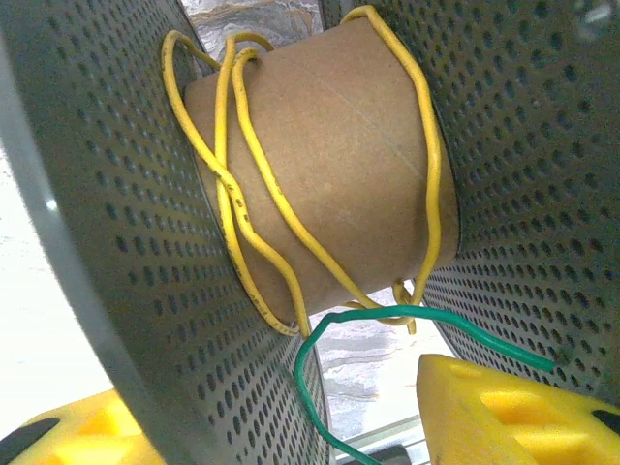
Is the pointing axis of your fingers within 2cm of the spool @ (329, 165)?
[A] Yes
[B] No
B
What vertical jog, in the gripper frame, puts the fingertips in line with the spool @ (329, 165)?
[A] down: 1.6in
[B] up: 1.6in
B
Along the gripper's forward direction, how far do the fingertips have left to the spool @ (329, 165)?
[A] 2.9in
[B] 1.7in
B
